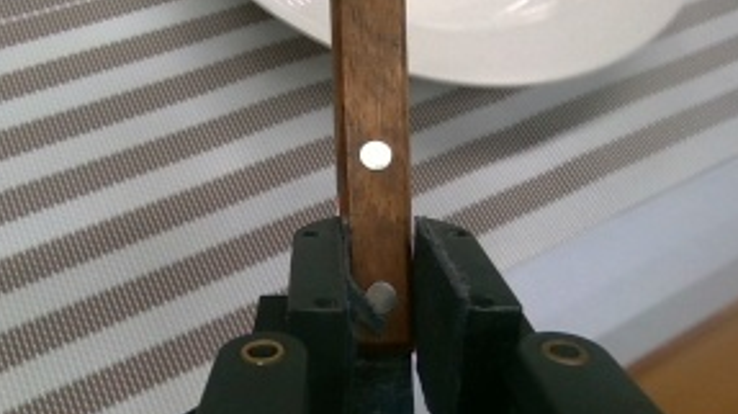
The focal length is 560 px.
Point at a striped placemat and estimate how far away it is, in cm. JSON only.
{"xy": [78, 109], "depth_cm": 19.5}
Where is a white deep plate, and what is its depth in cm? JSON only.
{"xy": [523, 16], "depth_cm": 21.5}
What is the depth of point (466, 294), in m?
0.075
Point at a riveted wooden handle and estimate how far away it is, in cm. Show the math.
Position in the image: (387, 245)
Opposite edges: (339, 152), (408, 150)
Apparent size = √((408 − 339)² + (152 − 150)²) = 69 px
Physical size ≈ 1.2 cm
Distance = focal length × physical size ÷ apparent size = 560 × 1.2 ÷ 69 = 9.7 cm
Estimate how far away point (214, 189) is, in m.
0.190
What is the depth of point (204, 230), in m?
0.184
